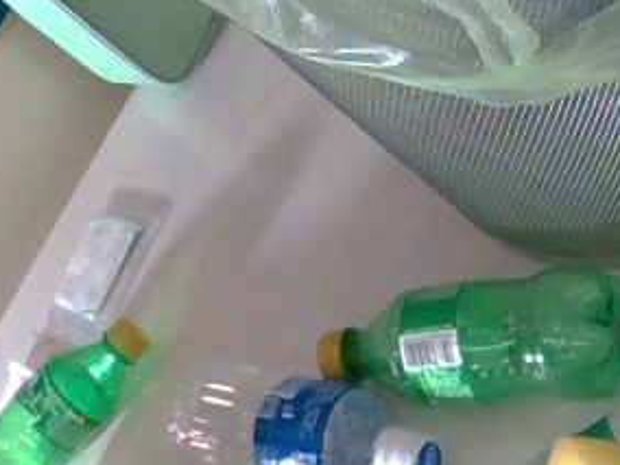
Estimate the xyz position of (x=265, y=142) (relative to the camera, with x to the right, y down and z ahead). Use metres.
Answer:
(-0.036, -0.070, 0.668)

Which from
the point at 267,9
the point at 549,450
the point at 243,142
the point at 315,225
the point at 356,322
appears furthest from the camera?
the point at 243,142

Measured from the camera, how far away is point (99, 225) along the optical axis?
2.404 feet

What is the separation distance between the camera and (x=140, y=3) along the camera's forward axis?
2.321 ft

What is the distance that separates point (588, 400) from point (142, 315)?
0.35 meters

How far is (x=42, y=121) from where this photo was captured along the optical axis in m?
0.82

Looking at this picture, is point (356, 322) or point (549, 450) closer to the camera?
point (549, 450)

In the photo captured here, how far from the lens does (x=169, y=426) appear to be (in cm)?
58.3

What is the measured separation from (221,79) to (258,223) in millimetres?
175

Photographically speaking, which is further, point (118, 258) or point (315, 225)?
point (118, 258)

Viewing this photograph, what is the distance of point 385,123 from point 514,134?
54 mm

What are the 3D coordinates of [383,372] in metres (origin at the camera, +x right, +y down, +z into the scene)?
(0.036, 0.071, 0.457)

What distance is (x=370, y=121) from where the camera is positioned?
38.5cm

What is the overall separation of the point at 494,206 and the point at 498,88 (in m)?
0.13

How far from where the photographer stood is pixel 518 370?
41.6 cm

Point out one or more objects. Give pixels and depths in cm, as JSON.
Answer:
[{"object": "crumpled green yellow-capped bottle", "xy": [479, 335], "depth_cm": 42.2}]

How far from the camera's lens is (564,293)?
41.5 centimetres

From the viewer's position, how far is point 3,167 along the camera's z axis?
801 millimetres
